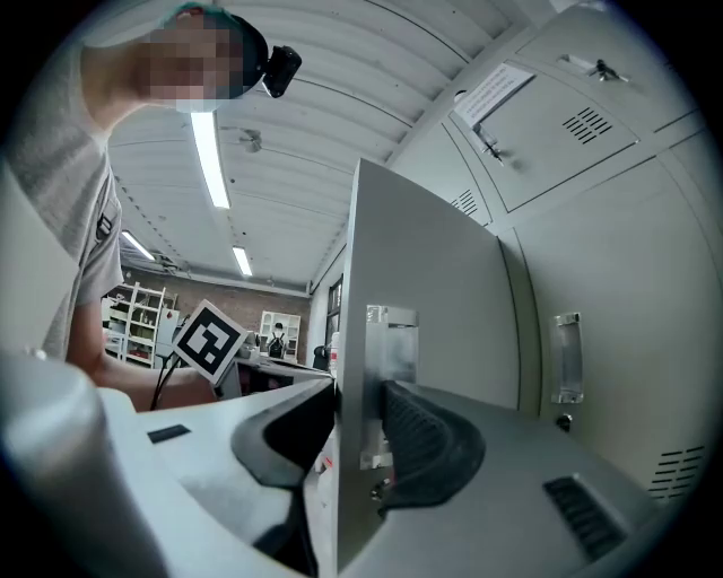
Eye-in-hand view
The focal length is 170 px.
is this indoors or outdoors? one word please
indoors
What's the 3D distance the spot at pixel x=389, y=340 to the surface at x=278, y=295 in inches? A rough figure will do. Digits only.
190
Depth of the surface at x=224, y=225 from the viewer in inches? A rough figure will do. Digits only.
87
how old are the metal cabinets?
can't tell from the photo
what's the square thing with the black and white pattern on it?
a fiducial marker tag
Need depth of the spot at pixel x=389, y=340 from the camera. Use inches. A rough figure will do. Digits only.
4
